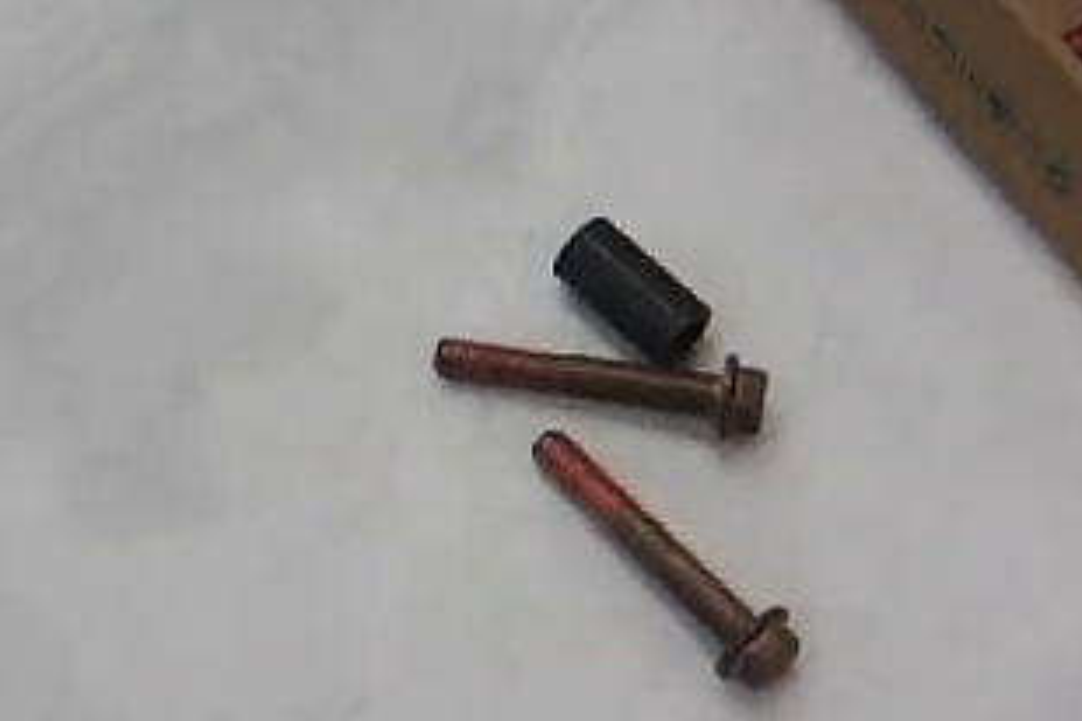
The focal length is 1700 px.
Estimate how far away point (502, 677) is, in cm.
35.7
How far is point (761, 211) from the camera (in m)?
0.40
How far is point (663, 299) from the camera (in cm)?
37.0
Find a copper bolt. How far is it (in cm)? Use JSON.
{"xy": [754, 638], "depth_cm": 34.9}
